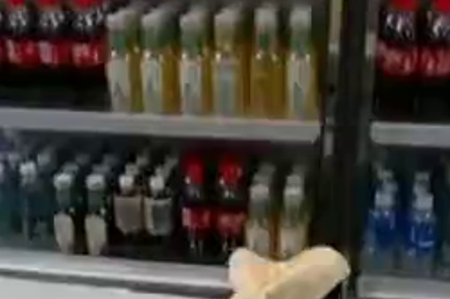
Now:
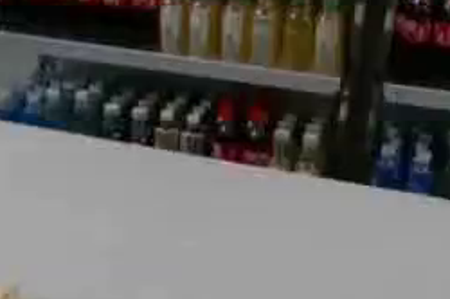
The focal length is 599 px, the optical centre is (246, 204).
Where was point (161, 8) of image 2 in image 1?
[106, 62]
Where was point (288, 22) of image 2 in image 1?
[254, 65]
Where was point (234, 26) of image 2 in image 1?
[193, 75]
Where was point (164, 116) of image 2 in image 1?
[124, 182]
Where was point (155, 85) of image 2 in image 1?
[112, 146]
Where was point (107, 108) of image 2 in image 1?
[58, 181]
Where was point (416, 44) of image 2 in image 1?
[403, 76]
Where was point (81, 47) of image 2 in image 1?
[22, 114]
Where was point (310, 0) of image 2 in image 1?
[276, 38]
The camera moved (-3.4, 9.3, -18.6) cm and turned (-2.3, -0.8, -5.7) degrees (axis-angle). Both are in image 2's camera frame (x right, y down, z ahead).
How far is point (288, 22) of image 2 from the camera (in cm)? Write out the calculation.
Match in image 1: (254, 65)
Lens distortion: small
Corrected for the turn = (254, 65) rotated by (2.3, 0.8, 5.7) degrees = (278, 41)
Disparity in y = 41 - 22 = 19 px
Pixels from centre = 41 - 204 = -163 px
Depth = (focal length * move down - pixels from centre * move ahead) / disparity = (599 * 9.3 - (-163) * (-18.6)) / 19 = (5570.7 - 3031.8) / 19 = 2538.9 / 19 = 133.6 cm
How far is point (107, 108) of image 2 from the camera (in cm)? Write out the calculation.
Match in image 1: (58, 181)
Lens distortion: small
Corrected for the turn = (58, 181) rotated by (2.3, 0.8, 5.7) degrees = (71, 139)
Disparity in x = 71 - 107 = -36 px
Pixels from centre = 71 - 246 = -175 px
Depth = (focal length * move right - pixels from centre * move ahead) / disparity = (599 * (-3.4) - (-175) * (-18.6)) / (-36) = (-2036.6 - 3255) / (-36) = -5291.6 / (-36) = 147.0 cm
